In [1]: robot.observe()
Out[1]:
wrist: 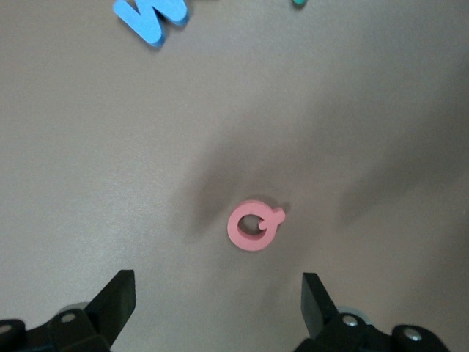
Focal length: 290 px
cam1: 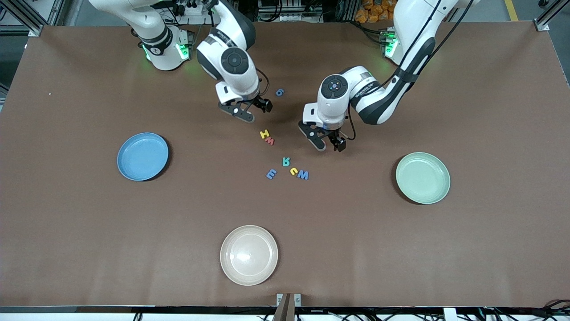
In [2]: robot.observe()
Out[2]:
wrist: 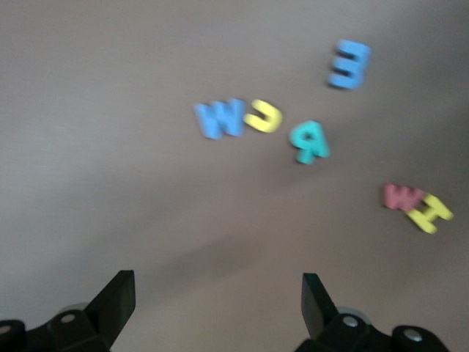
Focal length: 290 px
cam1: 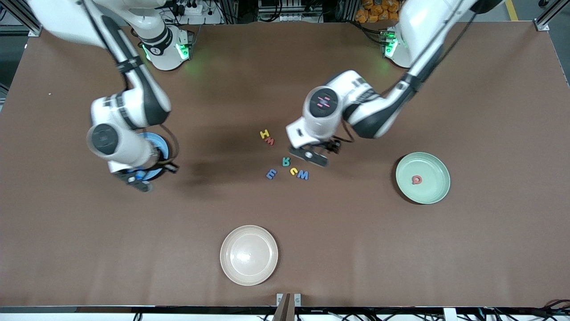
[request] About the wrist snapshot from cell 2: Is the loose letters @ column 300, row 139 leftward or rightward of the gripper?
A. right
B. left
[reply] A.
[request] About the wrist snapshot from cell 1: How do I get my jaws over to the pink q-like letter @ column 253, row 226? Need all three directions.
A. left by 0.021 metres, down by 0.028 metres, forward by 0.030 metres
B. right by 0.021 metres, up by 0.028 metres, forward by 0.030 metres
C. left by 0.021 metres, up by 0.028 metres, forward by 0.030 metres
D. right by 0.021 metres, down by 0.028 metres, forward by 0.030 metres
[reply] B.
